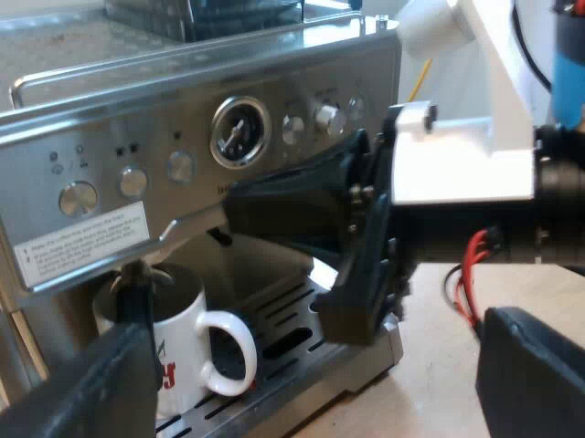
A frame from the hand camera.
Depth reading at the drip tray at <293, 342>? ~20.1in
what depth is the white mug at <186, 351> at ~16.2in
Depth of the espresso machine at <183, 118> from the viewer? ~12.1in
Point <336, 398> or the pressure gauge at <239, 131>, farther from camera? Point <336, 398>
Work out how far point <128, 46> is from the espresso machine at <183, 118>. ~3.5in
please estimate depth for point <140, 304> ~12.9in
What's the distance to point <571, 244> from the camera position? ~8.2in
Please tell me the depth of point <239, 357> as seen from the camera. ~19.4in
